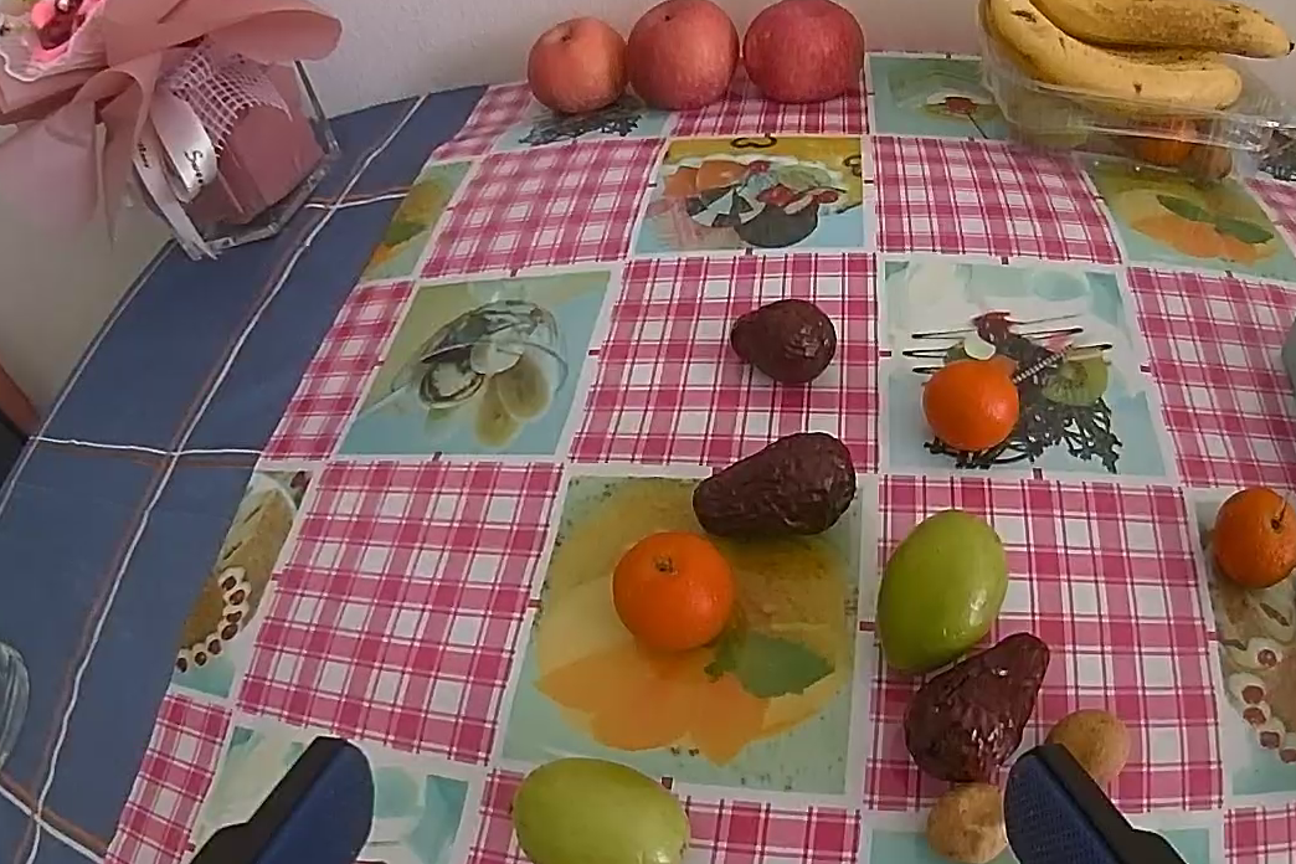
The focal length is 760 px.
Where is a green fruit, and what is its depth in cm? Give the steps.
Location: (941, 590)
Opposite edges: (922, 671), (961, 512)
Apparent size = √((961 - 922)² + (671 - 512)²) = 164 px
True size ≈ 5.1 cm
Distance = focal length · true size / apparent size = 760 · 5.1 / 164 = 23.6 cm
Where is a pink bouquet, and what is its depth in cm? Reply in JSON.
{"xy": [142, 68], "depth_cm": 27.6}
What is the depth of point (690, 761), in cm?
23.7
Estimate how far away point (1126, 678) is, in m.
0.223
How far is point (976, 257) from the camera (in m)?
0.330
